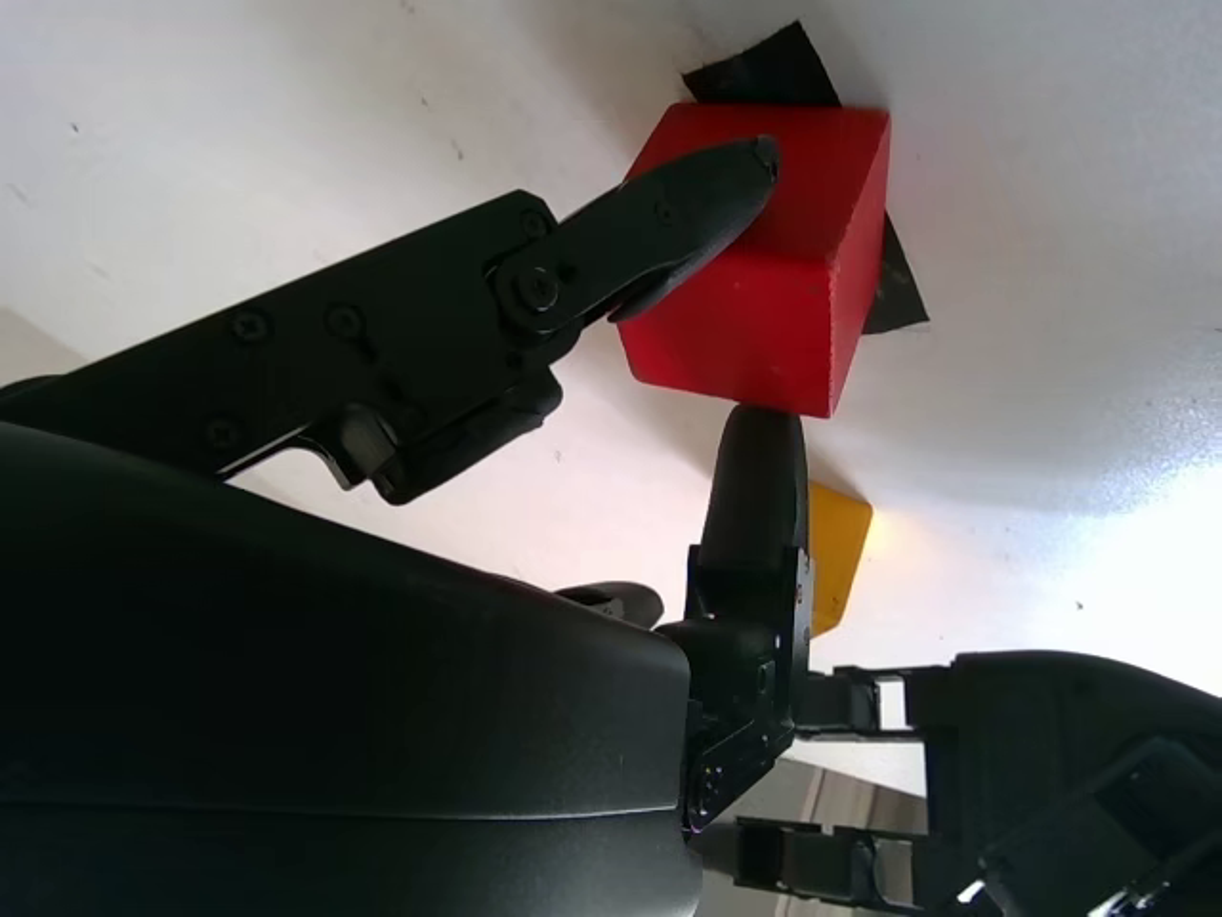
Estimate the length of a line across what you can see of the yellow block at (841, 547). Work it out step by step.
True size ~ 4.6 cm
Edge pixels: (841, 495), (841, 618)
Size in pixels = 618 - 495 = 123 px
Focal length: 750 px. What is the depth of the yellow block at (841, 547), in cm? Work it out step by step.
Distance from the camera = focal length * true size / size in pixels = 750 * 4.6 / 123 = 28.0 cm
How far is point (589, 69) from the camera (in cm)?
17.4
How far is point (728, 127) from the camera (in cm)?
15.6
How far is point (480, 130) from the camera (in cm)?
20.4
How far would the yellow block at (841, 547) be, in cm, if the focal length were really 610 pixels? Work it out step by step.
Distance from the camera = focal length * true size / size in pixels = 610 * 4.6 / 123 = 22.8 cm
